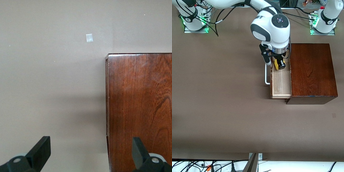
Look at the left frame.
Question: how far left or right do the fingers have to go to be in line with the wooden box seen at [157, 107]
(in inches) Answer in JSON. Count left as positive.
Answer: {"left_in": -6.4}

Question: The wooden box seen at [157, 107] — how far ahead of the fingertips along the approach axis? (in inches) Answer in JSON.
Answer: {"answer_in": 8.2}

